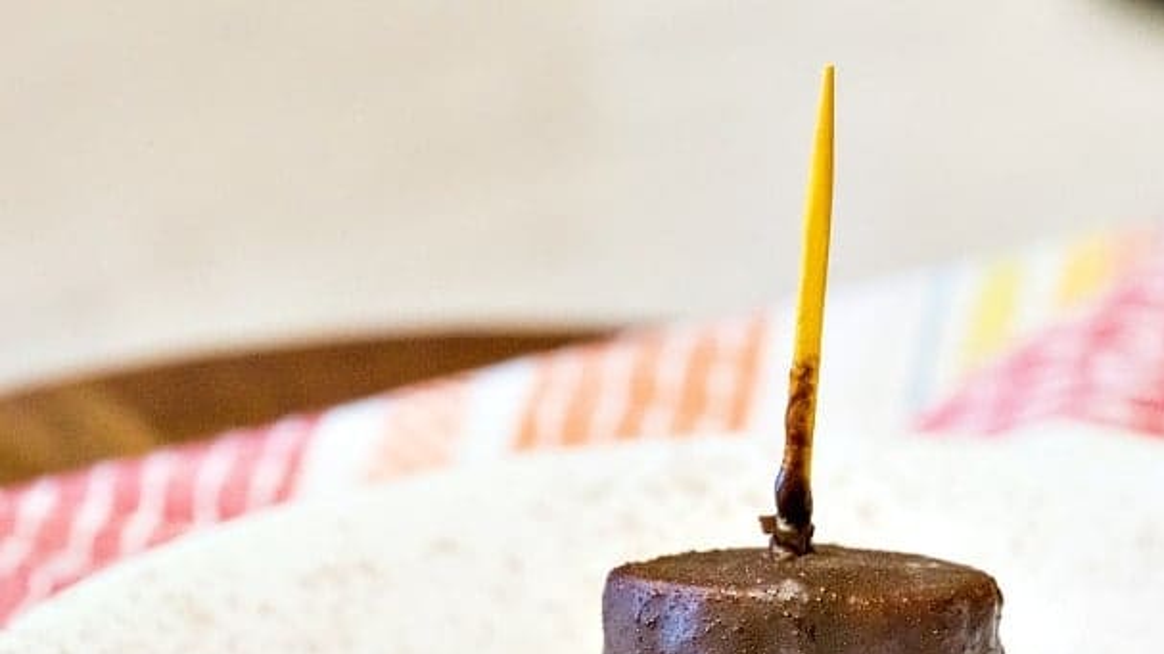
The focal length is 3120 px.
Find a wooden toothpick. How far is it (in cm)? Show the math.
Position in the image: (808, 342)
Edge pixels: (789, 553), (831, 66)
Span in the image = √((831 − 789)² + (553 − 66)²) = 489 px
Real span ≈ 3.9 cm
Distance from the camera = focal length × real span ÷ span in the image = 3120 × 3.9 ÷ 489 = 24.9 cm
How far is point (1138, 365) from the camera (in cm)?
36.8
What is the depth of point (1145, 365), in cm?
36.8
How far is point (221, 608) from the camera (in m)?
0.29
